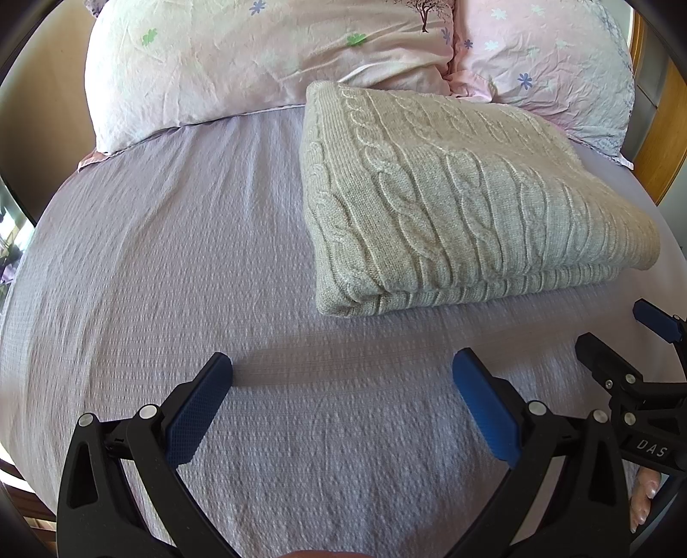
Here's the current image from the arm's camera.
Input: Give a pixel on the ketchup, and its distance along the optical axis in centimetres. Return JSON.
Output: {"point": null, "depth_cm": null}
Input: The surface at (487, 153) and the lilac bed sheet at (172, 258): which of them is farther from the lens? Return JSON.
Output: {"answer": "lilac bed sheet at (172, 258)"}
